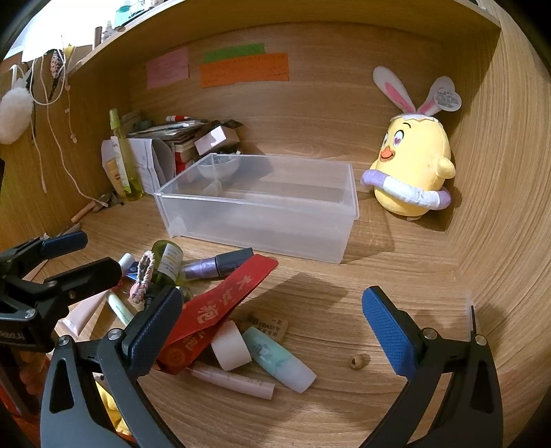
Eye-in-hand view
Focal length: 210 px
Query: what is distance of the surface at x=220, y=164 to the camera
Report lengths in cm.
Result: Its depth is about 38.0 centimetres.
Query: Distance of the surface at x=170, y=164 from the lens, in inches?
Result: 15.6 inches, roughly.
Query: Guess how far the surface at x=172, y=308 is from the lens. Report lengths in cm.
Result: Depth: 9.3 centimetres.
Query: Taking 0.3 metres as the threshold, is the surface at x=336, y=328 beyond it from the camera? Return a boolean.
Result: False
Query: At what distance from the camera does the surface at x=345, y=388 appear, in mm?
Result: The camera is 132 millimetres from the surface at x=345, y=388.
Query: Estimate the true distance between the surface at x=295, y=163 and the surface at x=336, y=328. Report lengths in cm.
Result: Approximately 26.2 centimetres.
